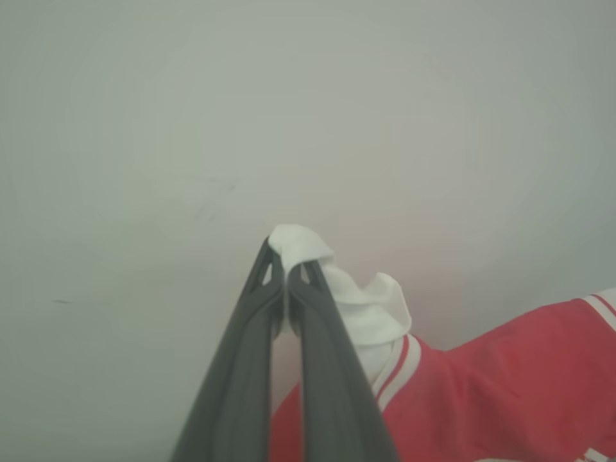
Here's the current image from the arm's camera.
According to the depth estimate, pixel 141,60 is 21 cm from the camera.
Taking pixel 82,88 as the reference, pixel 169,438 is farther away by 16 cm.
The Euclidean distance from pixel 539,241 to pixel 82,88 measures 53 cm.
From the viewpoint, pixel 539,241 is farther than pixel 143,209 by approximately 17 cm.
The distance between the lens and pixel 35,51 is 19 cm.
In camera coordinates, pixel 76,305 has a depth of 27 cm.
